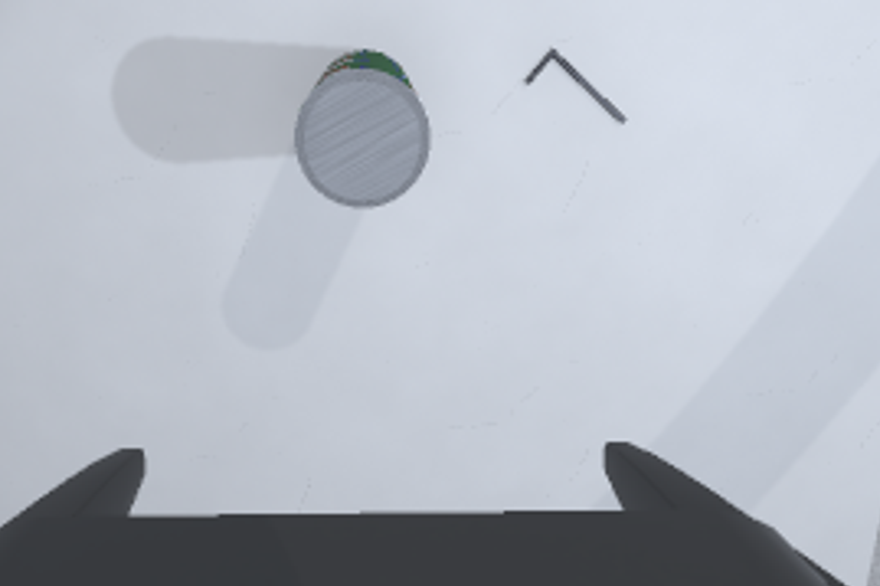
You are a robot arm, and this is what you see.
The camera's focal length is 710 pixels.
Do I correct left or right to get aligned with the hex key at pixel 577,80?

The hex key at pixel 577,80? right.

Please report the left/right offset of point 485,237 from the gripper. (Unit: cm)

Should be 7.0 cm to the right.

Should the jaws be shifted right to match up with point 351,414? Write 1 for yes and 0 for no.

0

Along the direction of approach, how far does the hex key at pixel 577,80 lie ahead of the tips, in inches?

12.0 in or so.

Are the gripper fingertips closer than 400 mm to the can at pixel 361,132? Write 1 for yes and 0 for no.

1

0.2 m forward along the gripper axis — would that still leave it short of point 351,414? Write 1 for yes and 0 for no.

1

